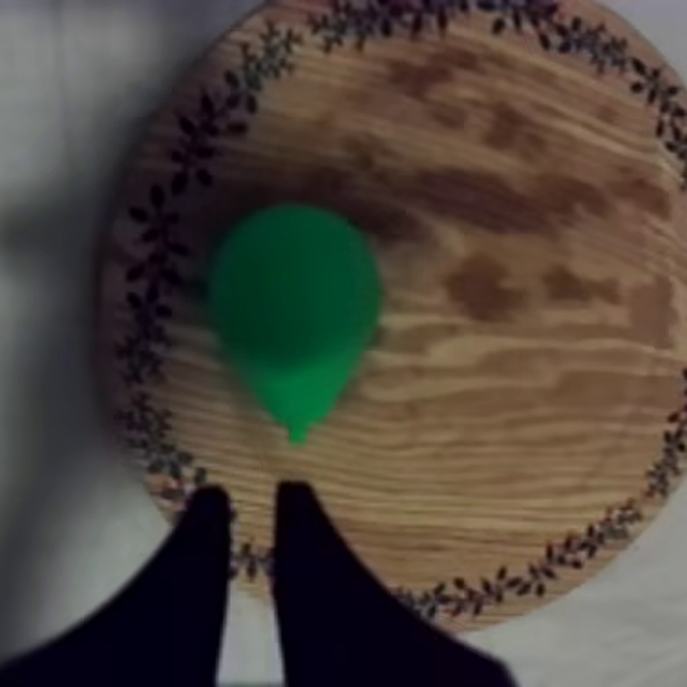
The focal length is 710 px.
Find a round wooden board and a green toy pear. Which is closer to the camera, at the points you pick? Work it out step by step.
Round wooden board: at (525, 366), depth ≈ 30.5 cm
Green toy pear: at (295, 302), depth ≈ 23.5 cm
Comparison: 23.5 < 30.5
Answer: green toy pear
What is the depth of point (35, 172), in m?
0.259
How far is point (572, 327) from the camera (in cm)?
30.4
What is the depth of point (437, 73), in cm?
26.8
